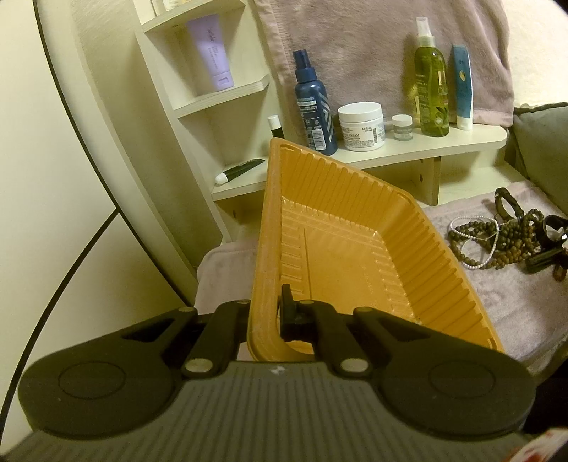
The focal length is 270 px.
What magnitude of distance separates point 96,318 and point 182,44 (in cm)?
45.8

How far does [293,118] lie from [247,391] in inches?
14.56

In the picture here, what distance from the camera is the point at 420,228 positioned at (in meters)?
0.286

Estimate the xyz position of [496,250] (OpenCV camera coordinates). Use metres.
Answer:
(0.281, 0.026, 0.252)

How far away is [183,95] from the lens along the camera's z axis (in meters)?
0.307

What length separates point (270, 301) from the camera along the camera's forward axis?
10.9 centimetres

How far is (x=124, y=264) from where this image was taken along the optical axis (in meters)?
0.440

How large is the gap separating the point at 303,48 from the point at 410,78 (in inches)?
6.57

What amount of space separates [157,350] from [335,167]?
0.288 meters

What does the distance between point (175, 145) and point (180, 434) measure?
1.468 ft

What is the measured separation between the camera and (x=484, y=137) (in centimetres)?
29.7

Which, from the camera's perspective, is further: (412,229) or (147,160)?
(147,160)

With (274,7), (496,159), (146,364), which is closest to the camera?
(146,364)

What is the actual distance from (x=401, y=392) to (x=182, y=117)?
0.349 m

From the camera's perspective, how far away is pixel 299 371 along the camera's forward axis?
0.189 ft

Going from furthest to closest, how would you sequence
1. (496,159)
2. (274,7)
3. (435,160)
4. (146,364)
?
(496,159) > (435,160) > (274,7) > (146,364)

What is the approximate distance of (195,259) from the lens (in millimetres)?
573

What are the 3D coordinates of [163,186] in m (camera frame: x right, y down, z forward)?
(-0.215, -0.081, 0.459)

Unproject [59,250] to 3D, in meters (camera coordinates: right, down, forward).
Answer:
(-0.333, 0.031, 0.299)

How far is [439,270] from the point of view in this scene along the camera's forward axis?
23.7cm

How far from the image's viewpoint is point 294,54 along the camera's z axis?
11.13 inches

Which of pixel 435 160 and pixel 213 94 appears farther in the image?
pixel 435 160

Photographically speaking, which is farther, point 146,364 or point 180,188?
point 180,188
